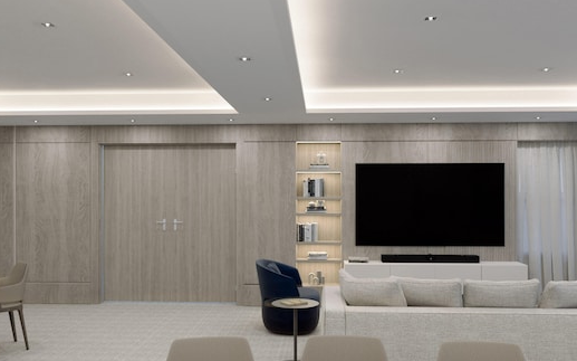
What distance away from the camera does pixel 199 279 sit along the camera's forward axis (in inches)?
330

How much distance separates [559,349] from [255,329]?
11.4 ft

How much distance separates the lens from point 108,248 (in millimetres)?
8432

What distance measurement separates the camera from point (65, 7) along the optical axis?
4.10m

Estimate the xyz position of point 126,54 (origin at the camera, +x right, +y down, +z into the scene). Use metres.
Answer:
(-1.55, -1.20, 5.46)

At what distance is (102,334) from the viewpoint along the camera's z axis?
6347 millimetres

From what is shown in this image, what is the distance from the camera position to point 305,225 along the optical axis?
26.8ft

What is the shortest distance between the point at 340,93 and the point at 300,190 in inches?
63.7

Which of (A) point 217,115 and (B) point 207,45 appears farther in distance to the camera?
(A) point 217,115

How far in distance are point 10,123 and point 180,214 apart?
107 inches

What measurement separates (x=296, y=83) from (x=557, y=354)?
3181 mm

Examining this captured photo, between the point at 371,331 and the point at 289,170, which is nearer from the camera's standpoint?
the point at 371,331

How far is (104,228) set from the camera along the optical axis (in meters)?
8.44

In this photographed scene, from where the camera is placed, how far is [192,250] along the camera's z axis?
840cm

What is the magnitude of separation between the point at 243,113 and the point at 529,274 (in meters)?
4.67

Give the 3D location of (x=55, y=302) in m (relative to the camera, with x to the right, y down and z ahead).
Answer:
(-3.40, 1.78, 8.26)

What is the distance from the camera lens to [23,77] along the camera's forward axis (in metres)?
6.56

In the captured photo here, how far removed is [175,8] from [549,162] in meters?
6.56

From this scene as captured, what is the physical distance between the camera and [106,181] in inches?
335

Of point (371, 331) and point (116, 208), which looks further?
point (116, 208)

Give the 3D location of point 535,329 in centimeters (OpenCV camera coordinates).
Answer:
(182, 110, 416)
